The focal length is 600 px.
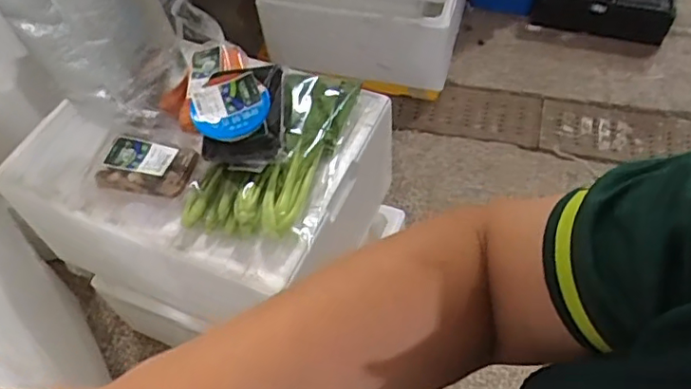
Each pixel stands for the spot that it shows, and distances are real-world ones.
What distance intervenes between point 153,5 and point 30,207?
0.40 metres

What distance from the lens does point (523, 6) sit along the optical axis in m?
2.23

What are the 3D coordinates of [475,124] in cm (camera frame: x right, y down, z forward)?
(39.3, -21.2, 182.0)

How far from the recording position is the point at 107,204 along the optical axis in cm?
89.9

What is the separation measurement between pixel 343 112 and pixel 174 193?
0.985 feet

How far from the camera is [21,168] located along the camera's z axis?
3.001 feet

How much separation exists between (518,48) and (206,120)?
55.14 inches

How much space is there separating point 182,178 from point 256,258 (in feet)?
0.56

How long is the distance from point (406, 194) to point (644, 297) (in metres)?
1.39

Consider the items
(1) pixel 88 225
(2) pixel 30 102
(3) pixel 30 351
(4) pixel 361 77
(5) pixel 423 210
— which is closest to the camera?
(3) pixel 30 351

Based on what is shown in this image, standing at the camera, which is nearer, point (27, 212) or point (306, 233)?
point (306, 233)

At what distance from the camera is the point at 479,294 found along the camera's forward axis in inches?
12.47

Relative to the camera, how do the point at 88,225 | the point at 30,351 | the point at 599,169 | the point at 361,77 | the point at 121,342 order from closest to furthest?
the point at 30,351, the point at 88,225, the point at 121,342, the point at 599,169, the point at 361,77

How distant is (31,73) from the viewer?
3.640 ft

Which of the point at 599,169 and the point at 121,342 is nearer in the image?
the point at 121,342

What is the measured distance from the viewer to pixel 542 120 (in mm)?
1870

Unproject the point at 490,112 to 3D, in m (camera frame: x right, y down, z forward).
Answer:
(0.444, -0.252, 1.841)

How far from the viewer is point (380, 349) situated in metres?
0.30

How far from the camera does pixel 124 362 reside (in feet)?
4.41

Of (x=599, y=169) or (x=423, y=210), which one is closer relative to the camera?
(x=423, y=210)

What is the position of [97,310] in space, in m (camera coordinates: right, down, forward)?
(-0.579, 0.271, 1.399)

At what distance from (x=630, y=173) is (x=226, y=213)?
0.64 m

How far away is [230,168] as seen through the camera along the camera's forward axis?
900 millimetres
